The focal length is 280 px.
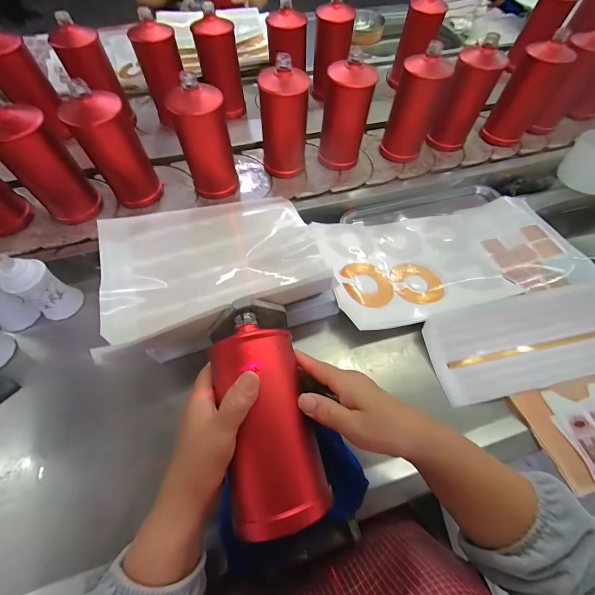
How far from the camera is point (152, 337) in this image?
0.315 m

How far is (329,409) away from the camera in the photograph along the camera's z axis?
248mm

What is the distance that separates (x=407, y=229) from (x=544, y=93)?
0.404m

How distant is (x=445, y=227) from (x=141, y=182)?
573 mm

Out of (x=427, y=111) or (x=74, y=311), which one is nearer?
(x=74, y=311)

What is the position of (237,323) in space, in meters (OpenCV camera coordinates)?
(-0.066, 0.029, 0.312)

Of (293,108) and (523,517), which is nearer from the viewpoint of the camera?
(523,517)

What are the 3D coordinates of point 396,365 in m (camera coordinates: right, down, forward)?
(0.145, 0.100, 0.412)

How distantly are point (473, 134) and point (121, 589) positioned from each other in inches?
37.02

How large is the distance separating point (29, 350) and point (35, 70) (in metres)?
0.562

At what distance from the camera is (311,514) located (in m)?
0.233

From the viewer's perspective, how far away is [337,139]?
55.9cm

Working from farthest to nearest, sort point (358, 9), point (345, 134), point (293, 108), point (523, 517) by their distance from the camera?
point (358, 9), point (345, 134), point (293, 108), point (523, 517)

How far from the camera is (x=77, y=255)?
1.542ft

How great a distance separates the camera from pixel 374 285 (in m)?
0.445

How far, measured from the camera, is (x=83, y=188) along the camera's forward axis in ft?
1.662

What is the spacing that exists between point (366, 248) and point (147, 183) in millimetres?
423

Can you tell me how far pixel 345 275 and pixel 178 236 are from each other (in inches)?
11.23

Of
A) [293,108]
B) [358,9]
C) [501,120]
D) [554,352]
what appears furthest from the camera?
[358,9]

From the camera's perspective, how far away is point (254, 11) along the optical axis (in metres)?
0.824

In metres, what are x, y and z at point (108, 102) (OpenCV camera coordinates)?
(-0.284, -0.292, 0.420)

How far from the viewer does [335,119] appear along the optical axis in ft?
1.741
